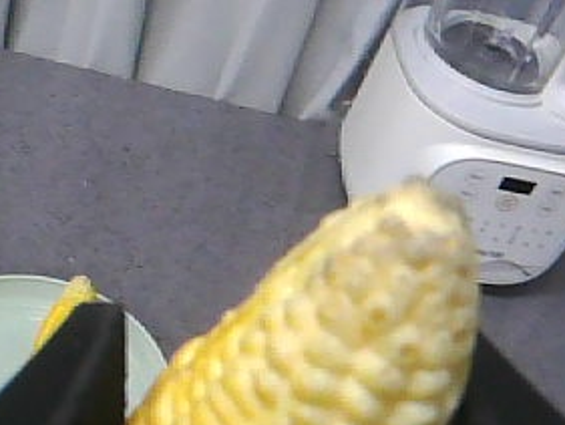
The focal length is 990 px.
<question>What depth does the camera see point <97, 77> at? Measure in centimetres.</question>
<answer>Close to 96.3 cm.</answer>
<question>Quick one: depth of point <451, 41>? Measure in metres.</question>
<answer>That's 0.852 m.</answer>
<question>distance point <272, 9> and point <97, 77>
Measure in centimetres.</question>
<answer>Looks like 18.6 cm.</answer>
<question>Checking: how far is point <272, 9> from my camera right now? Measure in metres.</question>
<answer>0.924 m or so.</answer>
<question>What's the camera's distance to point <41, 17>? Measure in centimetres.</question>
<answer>It's 95.1 cm away.</answer>
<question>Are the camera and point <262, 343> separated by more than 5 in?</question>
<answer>No.</answer>
